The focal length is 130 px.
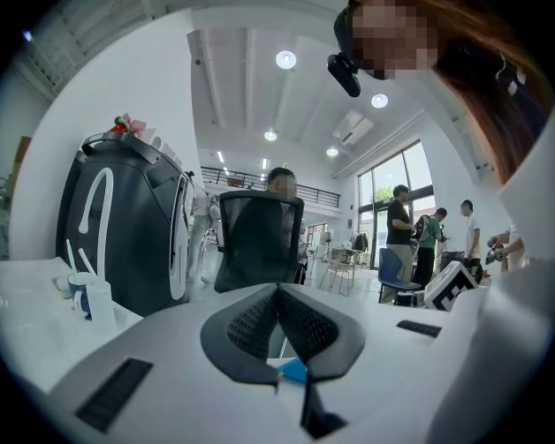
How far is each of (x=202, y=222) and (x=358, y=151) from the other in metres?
6.549

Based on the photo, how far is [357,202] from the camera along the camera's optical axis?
18.679ft

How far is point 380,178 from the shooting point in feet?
15.621

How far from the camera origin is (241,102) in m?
4.281

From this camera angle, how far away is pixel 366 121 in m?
3.736

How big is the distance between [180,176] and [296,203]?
66.5 centimetres

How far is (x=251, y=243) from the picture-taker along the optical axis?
0.752 meters

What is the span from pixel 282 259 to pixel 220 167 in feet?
22.112

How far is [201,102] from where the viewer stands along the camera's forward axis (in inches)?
157.30

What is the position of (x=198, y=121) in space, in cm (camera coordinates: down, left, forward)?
(-470.3, 369.6, 480.7)

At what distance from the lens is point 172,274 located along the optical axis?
661 mm

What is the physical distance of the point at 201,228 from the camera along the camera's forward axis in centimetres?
165.6

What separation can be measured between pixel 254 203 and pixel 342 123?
5.693m

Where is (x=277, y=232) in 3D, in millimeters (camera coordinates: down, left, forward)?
(55, -2, 694)

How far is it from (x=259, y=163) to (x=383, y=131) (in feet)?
18.321

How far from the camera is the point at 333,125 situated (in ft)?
15.241

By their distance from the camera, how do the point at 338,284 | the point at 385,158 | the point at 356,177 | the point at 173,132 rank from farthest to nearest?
the point at 356,177, the point at 385,158, the point at 338,284, the point at 173,132

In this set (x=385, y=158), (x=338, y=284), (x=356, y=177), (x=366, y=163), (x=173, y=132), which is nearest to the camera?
(x=173, y=132)

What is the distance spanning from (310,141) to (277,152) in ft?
5.442

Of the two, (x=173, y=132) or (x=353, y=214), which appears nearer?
(x=173, y=132)

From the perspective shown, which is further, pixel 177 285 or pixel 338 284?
pixel 338 284

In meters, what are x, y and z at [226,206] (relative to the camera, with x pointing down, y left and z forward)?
(-0.085, 0.289, 0.732)

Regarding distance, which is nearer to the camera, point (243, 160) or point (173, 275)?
point (173, 275)
